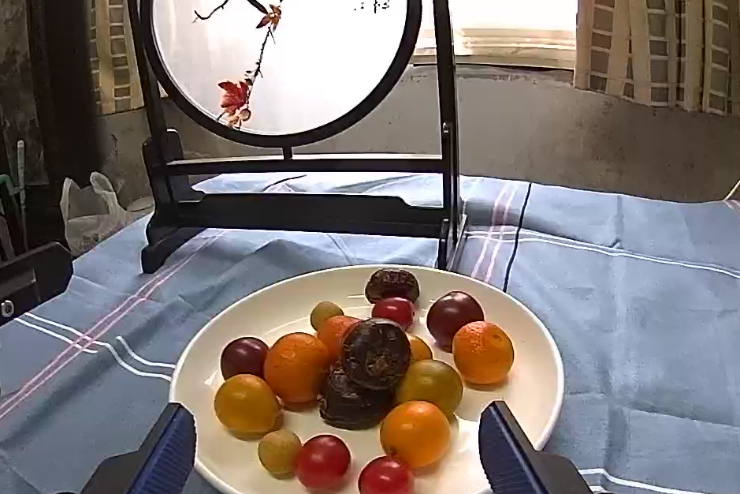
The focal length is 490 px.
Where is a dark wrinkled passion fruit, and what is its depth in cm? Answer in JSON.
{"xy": [377, 346], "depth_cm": 28.1}
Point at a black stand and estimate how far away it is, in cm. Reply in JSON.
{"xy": [184, 211], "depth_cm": 57.9}
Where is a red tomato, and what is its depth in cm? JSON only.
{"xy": [385, 482], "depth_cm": 22.5}
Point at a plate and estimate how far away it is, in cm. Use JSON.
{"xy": [277, 311], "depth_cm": 39.7}
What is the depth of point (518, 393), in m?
0.294
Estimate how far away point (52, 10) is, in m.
1.189
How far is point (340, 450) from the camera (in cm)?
24.8
